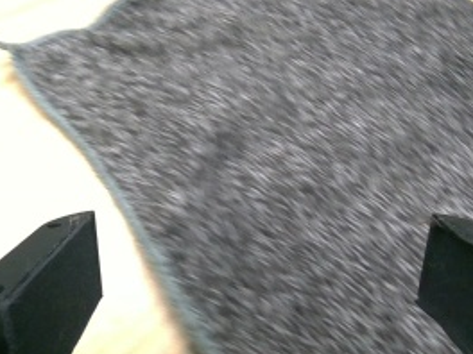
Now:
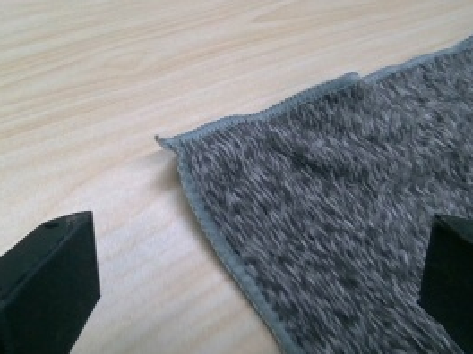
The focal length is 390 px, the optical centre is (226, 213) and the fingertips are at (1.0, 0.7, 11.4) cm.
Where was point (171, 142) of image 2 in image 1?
[9, 47]
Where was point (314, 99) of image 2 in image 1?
[120, 4]
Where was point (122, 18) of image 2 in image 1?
out of view
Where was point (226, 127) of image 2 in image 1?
[56, 36]
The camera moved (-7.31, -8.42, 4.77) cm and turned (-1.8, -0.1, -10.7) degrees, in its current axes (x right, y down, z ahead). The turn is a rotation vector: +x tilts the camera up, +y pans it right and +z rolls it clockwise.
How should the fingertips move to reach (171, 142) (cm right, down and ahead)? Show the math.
Same point in image 1: (9, 47)
Lens distortion: small
Without the rotation = (9, 47) rotated by (1.8, 0.1, 10.7) degrees = (43, -6)
Parallax in y = -6 − 142 = -148 px
Pixels from centre = -6 − 213 = -219 px
Depth = (focal length × move down − pixels from centre × move ahead) / parallax = (390 × (-8.42) − (-219) × 4.77) / (-148) = (-3283.8 − (-1044.63)) / (-148) = -2239.17 / (-148) = 15.1 cm
Right of the camera = (x − centre x) × depth / focal length = (171 − 226) × 15.1 / 390 = -2.1 cm
Down from the camera = (y − centre y) × depth / focal length = (142 − 213) × 15.1 / 390 = -2.7 cm
Offset = (right, down, depth) − fingertips = (-2.1, -2.7, 15.1) − (1.0, 0.7, 11.4) = (-3.1, -3.4, 3.7) cm
Between the fingers? no
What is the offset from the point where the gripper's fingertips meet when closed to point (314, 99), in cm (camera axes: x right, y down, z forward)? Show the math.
Same point in image 1: (120, 4)
Lens distortion: small
Without the rotation = (120, 4) rotated by (1.8, 0.1, 10.7) degrees = (161, -28)
Parallax in x = 161 − 314 = -153 px
Pixels from centre = 161 − 226 = -65 px
Depth = (focal length × move right − pixels from centre × move ahead) / parallax = (390 × (-7.31) − (-65) × 4.77) / (-153) = (-2850.9 − (-310.05)) / (-153) = -2540.85 / (-153) = 16.6 cm
Right of the camera = (x − centre x) × depth / focal length = (314 − 226) × 16.6 / 390 = 3.7 cm
Down from the camera = (y − centre y) × depth / focal length = (99 − 213) × 16.6 / 390 = -4.9 cm
Offset = (right, down, depth) − fingertips = (3.7, -4.9, 16.6) − (1.0, 0.7, 11.4) = (2.7, -5.6, 5.2) cm
Between the fingers? no
